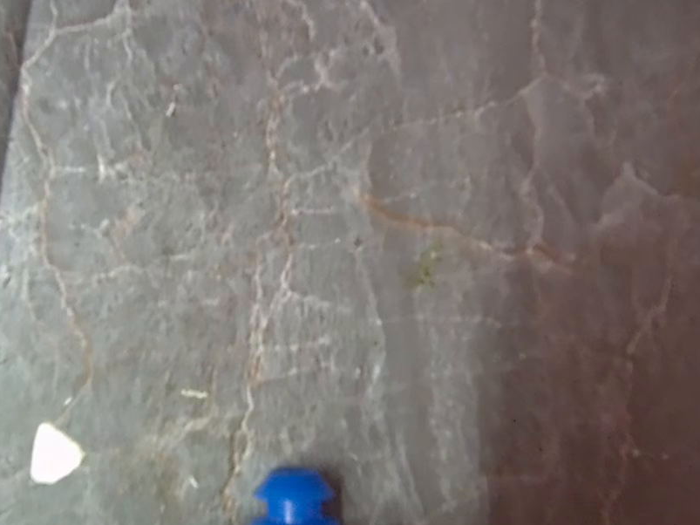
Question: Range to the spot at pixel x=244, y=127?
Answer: About 4.1 in from the camera.

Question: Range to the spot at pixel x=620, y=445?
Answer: About 4.6 in from the camera.

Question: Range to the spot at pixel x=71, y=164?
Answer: About 3.8 in from the camera.

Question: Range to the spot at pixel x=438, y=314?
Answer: About 4.4 in from the camera.

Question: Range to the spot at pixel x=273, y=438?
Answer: About 4.0 in from the camera.

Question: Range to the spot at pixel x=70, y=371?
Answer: About 3.7 in from the camera.

